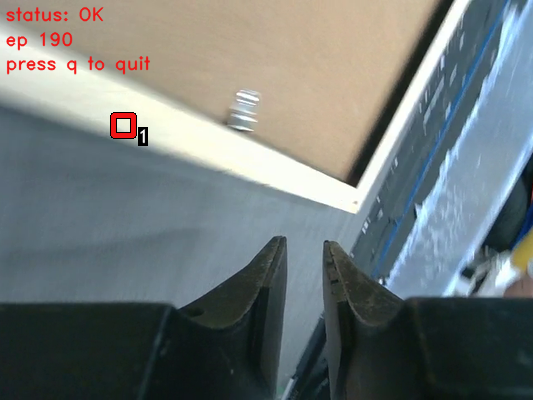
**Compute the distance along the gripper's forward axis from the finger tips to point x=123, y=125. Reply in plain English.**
0.016 metres along the approach axis.

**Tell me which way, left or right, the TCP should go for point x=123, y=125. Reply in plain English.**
Left, that's it.

